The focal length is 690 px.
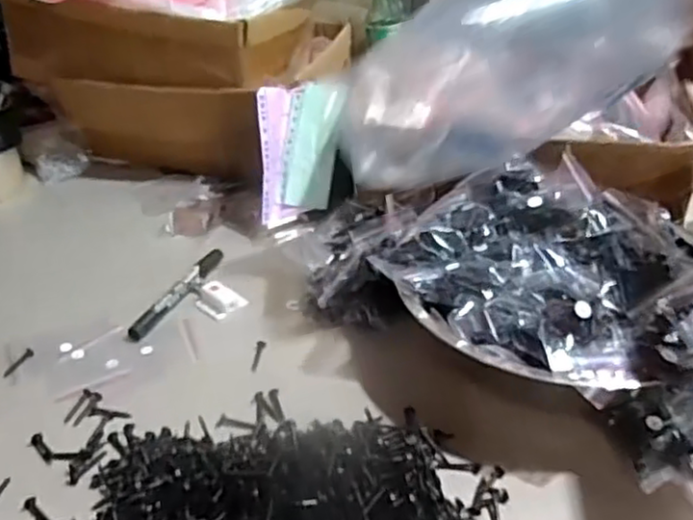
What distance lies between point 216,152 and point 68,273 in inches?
9.75

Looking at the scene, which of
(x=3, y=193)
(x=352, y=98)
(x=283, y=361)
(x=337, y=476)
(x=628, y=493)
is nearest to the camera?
(x=337, y=476)

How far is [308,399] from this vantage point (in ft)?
1.72

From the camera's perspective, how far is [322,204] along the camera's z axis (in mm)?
728

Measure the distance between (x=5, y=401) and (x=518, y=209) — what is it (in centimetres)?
42.0

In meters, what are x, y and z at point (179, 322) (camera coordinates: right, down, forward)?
(-0.146, 0.054, 0.606)

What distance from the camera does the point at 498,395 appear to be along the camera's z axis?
52.4 cm

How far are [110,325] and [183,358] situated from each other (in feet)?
0.29

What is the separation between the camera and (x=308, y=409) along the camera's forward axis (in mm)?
515

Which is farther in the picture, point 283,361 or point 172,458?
point 283,361

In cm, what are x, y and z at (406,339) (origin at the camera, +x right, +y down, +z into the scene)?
(5.0, 6.6, 57.5)

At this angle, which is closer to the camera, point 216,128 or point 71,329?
point 71,329

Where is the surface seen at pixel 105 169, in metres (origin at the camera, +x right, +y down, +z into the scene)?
(-0.306, -0.114, 0.880)

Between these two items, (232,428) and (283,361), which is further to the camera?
(283,361)

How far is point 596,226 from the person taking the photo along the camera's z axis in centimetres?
49.1

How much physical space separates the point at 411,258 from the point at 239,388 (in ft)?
0.55

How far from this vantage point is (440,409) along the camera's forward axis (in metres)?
0.53

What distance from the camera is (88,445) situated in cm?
49.4

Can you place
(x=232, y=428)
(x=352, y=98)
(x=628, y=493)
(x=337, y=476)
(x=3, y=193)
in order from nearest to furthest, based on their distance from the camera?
(x=337, y=476) < (x=628, y=493) < (x=232, y=428) < (x=352, y=98) < (x=3, y=193)

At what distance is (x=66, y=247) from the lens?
74.7 centimetres

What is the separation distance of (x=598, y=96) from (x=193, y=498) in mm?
452

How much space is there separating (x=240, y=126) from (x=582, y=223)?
0.47 m

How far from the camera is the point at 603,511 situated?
454mm
